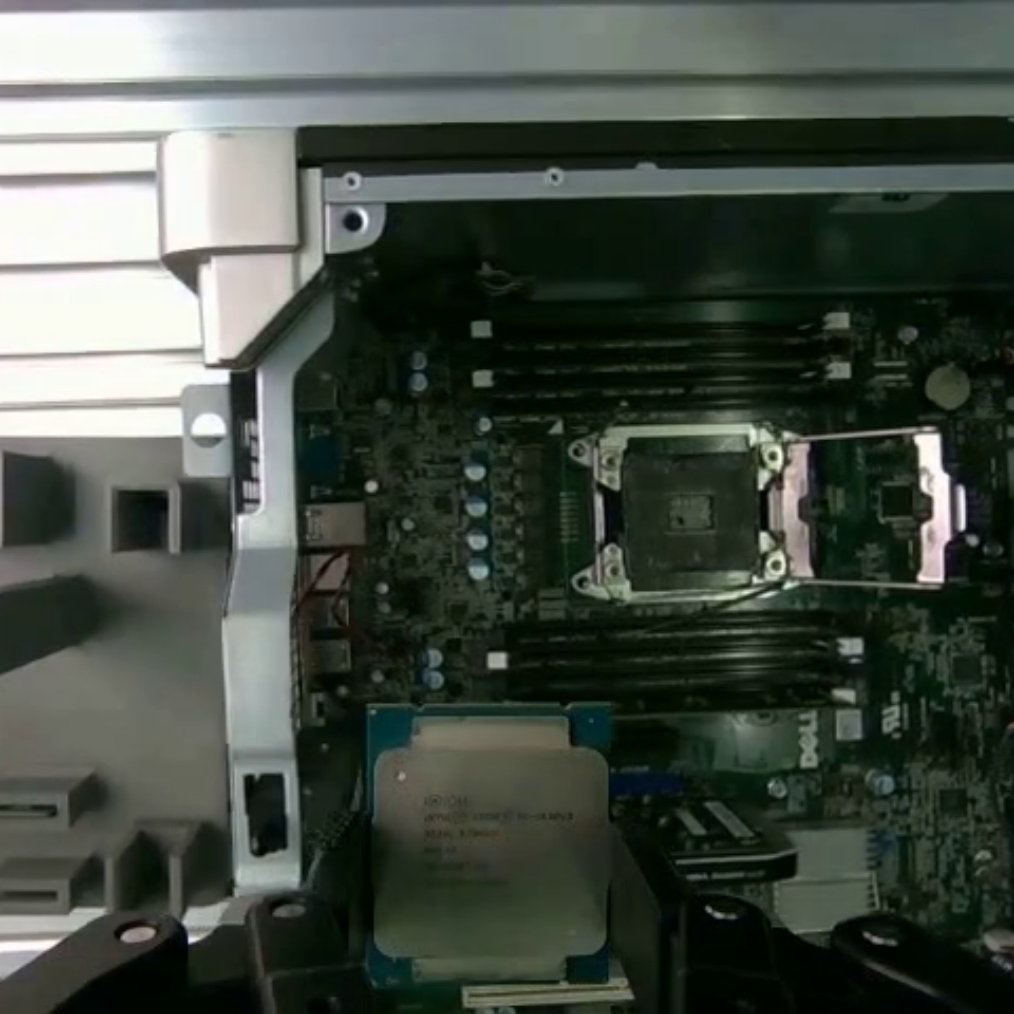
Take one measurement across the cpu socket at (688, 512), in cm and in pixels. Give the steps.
Physical span ≈ 7.5 cm
Edges: (594, 515), (769, 510)
Apparent span = √((769 − 594)² + (515 − 510)²) = 175 px
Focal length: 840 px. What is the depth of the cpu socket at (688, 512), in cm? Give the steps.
Distance from the camera = focal length × physical span ÷ apparent span = 840 × 7.5 ÷ 175 = 36.0 cm
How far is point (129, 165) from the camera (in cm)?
36.8
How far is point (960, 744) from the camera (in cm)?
36.3
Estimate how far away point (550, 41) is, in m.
0.370
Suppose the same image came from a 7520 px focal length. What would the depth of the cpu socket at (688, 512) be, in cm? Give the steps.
Distance from the camera = focal length × physical span ÷ apparent span = 7520 × 7.5 ÷ 175 = 322.3 cm
